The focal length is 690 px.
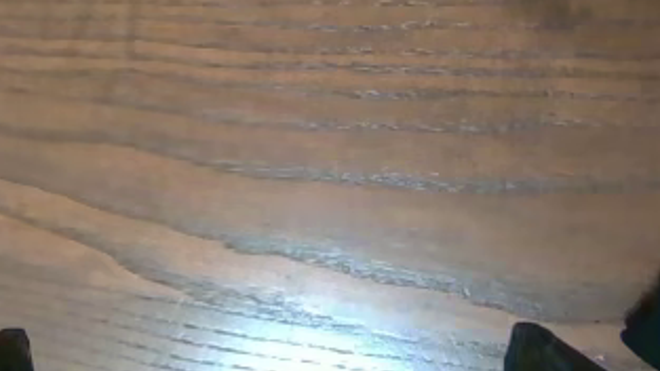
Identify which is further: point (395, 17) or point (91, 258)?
point (91, 258)

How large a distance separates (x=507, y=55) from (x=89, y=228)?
0.521 feet

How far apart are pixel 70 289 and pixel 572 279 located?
0.575 ft

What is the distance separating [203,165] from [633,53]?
0.449 ft

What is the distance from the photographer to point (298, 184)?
22.6cm

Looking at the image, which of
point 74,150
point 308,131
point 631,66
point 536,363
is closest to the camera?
point 536,363

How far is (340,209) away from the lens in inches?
8.77

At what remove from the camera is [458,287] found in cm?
21.5

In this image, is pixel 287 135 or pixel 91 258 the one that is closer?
pixel 287 135

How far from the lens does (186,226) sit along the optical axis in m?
0.239

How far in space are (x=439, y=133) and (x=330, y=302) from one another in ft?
0.213

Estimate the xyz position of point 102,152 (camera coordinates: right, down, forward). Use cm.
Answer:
(-8.4, -1.2, 24.6)

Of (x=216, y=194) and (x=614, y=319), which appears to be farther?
(x=216, y=194)

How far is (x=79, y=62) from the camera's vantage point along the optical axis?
246mm

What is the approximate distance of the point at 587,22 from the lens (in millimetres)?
197

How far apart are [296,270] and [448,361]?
0.179 ft

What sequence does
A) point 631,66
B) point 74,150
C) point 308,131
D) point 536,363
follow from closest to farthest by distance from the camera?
point 536,363 → point 631,66 → point 308,131 → point 74,150

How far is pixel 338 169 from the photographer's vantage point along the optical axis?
22.2 centimetres

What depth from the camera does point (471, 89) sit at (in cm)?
20.8

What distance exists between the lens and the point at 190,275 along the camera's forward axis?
24.0cm

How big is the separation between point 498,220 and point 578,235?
0.86 inches

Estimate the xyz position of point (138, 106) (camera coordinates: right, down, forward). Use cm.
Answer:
(-6.9, -2.9, 24.1)

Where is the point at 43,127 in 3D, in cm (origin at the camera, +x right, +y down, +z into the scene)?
(-11.0, -2.2, 25.3)
